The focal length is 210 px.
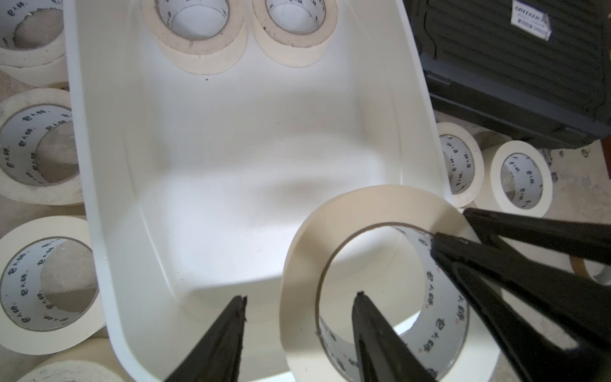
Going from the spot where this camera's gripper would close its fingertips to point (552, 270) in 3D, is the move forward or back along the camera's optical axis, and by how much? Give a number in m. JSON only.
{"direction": "back", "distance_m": 0.022}

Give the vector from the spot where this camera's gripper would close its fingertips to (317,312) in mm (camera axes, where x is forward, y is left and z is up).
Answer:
(11, -7, -7)

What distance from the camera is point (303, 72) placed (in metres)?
0.309

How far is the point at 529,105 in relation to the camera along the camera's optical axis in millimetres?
294

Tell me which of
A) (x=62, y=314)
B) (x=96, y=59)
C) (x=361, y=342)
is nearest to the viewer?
(x=361, y=342)

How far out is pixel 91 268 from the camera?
0.775 ft

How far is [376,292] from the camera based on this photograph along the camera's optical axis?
0.251 m

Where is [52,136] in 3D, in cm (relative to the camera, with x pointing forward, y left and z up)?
(24.4, 28.7, 5.5)

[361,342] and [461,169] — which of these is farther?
[461,169]

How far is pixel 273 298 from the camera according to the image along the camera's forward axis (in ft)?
0.862

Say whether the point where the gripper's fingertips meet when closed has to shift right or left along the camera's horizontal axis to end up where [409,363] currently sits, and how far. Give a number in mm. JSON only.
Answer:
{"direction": "right", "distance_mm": 30}

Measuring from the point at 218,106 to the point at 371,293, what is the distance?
29.0 centimetres

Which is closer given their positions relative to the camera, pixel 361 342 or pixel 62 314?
pixel 361 342

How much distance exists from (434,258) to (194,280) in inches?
9.78

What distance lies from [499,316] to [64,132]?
0.407 metres

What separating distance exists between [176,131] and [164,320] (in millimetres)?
196

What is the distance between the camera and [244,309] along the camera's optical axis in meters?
0.096

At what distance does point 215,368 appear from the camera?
66 mm

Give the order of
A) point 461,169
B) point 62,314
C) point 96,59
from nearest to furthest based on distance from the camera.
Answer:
point 96,59
point 62,314
point 461,169

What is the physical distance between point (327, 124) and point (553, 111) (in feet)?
1.037

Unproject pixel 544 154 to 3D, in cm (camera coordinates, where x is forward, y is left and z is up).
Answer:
(38.3, -43.2, 5.5)

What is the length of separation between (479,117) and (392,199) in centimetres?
33.0

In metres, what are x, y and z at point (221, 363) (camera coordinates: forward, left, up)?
(0.070, 0.027, -0.054)

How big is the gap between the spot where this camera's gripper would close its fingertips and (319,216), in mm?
39

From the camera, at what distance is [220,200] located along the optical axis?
26.7cm

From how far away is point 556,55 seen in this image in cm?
30.7

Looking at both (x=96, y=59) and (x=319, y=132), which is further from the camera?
(x=319, y=132)
